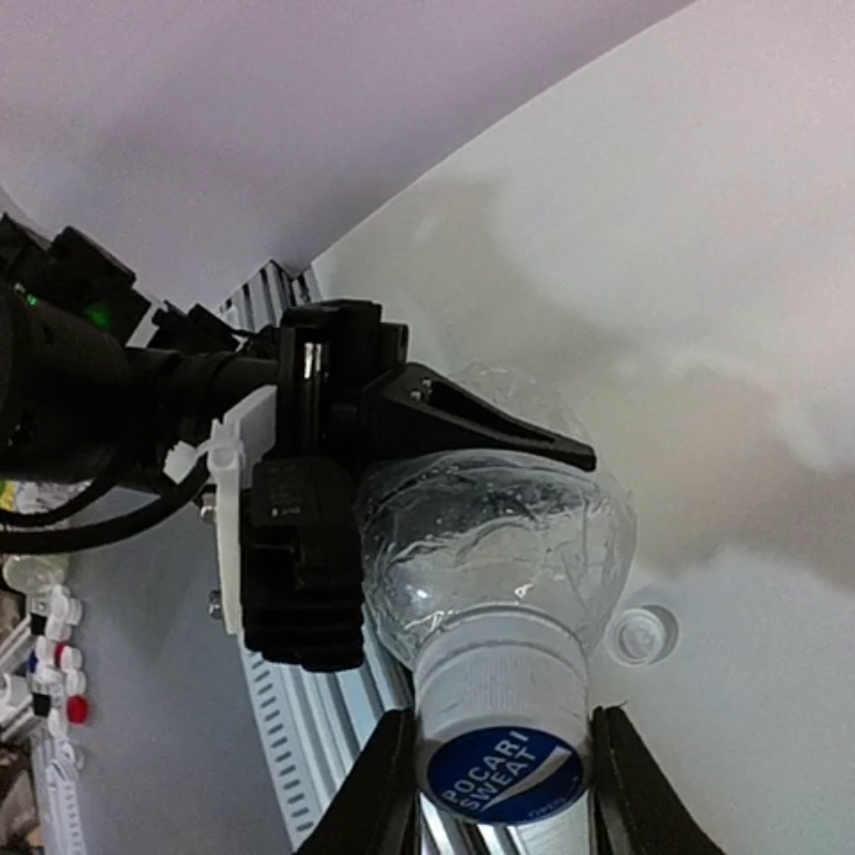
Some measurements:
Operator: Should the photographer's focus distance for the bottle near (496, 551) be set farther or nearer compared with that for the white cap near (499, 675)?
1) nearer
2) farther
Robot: 2)
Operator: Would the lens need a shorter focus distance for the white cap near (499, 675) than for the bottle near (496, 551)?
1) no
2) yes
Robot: 2)
